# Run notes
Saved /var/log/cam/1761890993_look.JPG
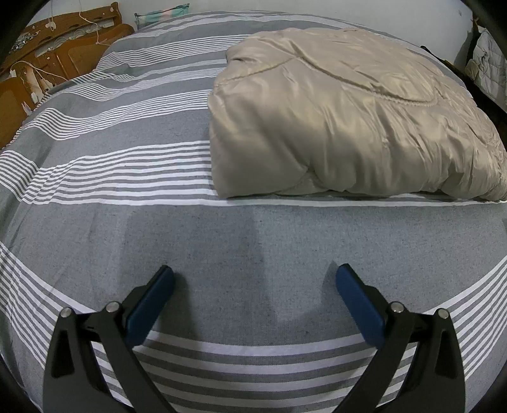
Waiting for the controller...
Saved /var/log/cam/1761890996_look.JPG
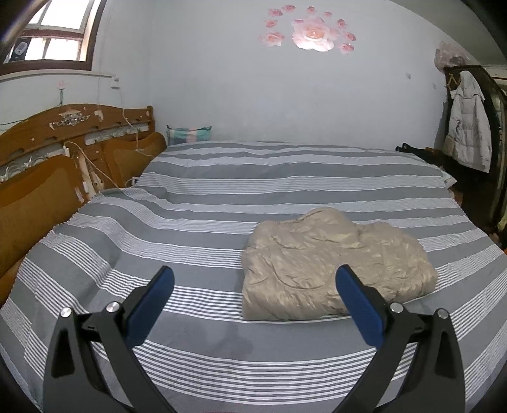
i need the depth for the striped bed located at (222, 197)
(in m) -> 0.983
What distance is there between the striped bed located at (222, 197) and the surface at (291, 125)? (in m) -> 0.940
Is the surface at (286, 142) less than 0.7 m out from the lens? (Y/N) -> N.
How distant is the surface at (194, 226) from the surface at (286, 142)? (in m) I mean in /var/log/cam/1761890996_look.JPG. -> 1.019
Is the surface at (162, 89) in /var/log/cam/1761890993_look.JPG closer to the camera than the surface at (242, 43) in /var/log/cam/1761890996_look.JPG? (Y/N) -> Y.
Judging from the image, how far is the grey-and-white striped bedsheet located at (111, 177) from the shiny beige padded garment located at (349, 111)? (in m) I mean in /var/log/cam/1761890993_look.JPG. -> 0.221
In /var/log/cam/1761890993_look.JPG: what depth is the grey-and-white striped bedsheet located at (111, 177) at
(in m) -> 0.167
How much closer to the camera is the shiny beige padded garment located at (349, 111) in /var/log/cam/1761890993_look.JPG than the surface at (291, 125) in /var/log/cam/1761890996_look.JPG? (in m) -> 1.406
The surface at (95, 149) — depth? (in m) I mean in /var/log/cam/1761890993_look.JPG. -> 0.215
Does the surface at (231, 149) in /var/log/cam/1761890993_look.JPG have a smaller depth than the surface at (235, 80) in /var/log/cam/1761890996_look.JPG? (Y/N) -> Y.
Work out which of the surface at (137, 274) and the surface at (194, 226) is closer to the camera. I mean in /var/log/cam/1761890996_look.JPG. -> surface at (137, 274)
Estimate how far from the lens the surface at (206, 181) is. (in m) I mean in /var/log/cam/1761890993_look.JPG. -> 0.155
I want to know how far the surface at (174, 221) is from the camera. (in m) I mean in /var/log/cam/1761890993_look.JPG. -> 0.132
